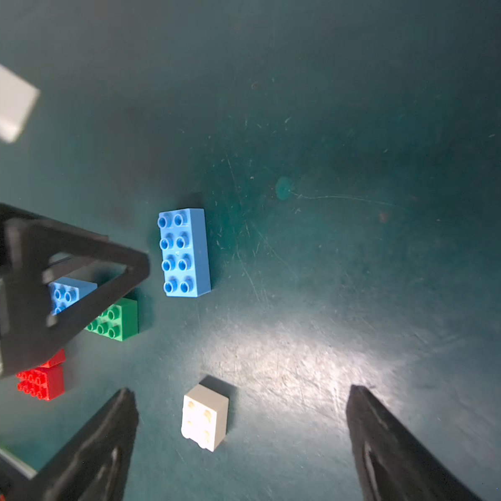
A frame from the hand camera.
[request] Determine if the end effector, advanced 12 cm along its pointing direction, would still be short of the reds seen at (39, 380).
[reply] Yes
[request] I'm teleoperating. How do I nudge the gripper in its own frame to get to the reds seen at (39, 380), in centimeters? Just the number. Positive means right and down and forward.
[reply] -23.0, 19.3, 16.9
